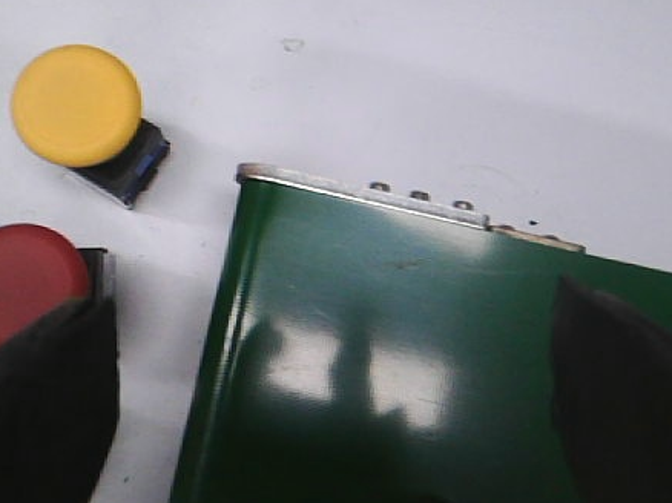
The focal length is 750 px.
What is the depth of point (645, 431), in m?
0.09
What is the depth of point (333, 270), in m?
0.23
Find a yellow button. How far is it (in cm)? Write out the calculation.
Position in the image: (75, 97)
Edge pixels: (11, 105), (140, 105)
Size in the image = 140 - 11 = 129 px
Physical size ≈ 3.8 cm
Distance = focal length × physical size / size in the image = 750 × 3.8 / 129 = 22.1 cm
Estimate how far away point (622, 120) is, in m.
0.33
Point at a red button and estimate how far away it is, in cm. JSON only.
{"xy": [17, 272], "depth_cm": 21.6}
